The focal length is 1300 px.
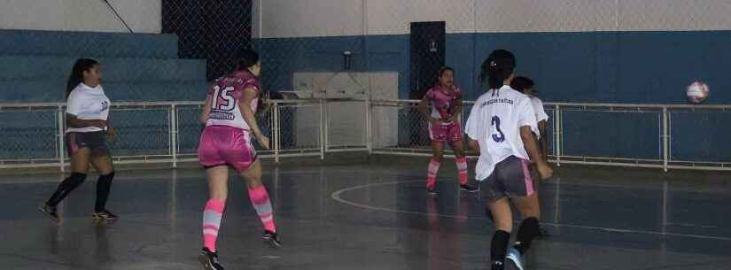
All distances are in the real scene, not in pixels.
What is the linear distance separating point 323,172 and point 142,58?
6.32m

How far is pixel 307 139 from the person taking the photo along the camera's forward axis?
26609 millimetres

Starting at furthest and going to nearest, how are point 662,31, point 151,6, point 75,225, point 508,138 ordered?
point 151,6 → point 662,31 → point 75,225 → point 508,138

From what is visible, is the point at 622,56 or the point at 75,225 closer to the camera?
the point at 75,225

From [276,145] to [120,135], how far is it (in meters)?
3.16

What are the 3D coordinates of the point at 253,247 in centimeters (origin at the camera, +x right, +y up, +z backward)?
(-108, -109, -1263)

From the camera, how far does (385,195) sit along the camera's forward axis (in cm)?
1838

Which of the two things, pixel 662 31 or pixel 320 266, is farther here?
pixel 662 31

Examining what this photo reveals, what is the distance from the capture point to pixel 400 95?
89.9ft

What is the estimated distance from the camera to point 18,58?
82.7 feet

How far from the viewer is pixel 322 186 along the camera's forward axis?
19.9m

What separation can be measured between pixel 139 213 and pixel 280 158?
9091 mm

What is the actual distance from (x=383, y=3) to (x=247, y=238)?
14.8 m

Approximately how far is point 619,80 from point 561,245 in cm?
1174

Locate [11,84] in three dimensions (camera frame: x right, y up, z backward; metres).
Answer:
(-6.79, 0.97, -24.98)

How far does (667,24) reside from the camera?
23.2 meters

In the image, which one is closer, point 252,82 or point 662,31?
point 252,82

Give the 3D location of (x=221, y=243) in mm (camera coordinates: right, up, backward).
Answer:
(-1433, -1081, -12898)

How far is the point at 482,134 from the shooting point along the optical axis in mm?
10430

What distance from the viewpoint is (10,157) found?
946 inches

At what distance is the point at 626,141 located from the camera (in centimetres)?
2356

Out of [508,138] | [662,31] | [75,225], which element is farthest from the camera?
[662,31]

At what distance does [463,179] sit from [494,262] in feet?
28.4
